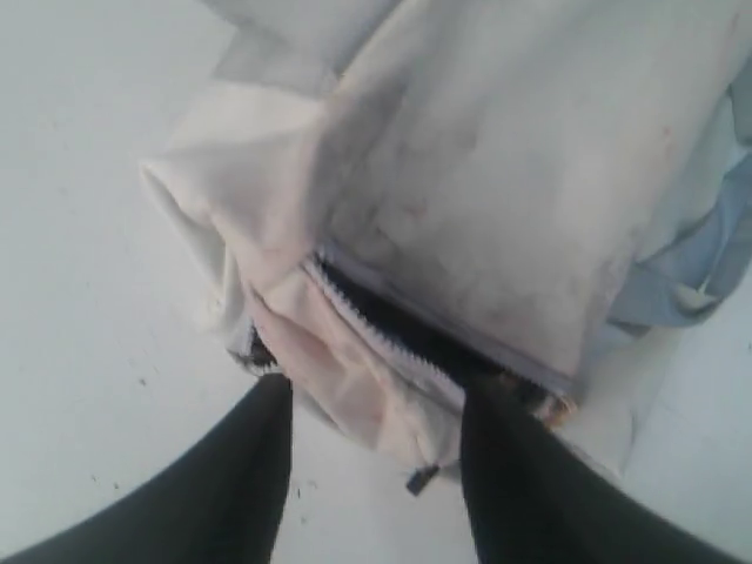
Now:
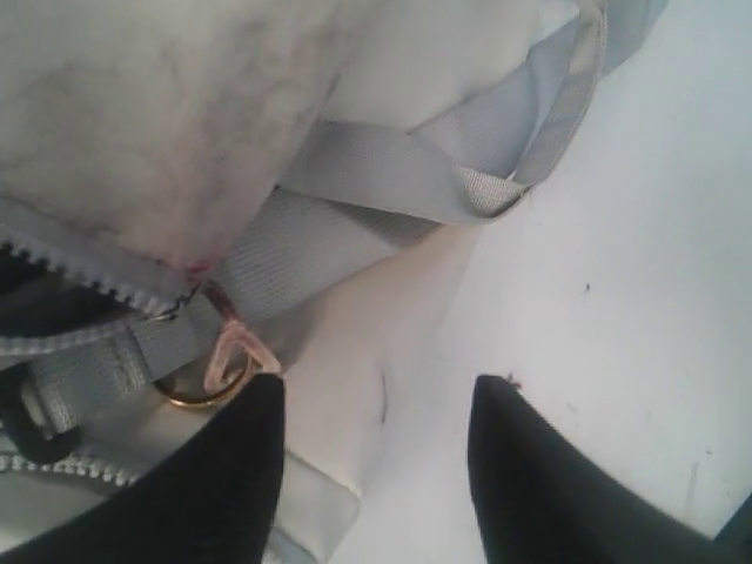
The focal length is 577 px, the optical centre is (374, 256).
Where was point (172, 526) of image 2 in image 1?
on the gripper
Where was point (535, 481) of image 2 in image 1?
on the gripper
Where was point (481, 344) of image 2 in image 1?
[676, 391]
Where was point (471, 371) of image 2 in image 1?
[669, 410]
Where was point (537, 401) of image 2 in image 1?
[712, 431]
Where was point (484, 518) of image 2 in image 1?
on the gripper
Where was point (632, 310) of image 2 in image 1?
out of view
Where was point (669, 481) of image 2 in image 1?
out of view
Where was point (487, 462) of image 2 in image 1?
on the gripper
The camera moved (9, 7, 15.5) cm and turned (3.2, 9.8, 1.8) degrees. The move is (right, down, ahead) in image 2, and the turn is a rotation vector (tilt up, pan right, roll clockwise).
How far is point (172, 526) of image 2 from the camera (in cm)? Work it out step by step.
In image 1: it moves with the camera, so can't triangulate
Depth by eye ≈ 6.5 cm
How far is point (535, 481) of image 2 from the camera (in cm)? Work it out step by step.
In image 1: it moves with the camera, so can't triangulate
Depth by eye ≈ 8.2 cm
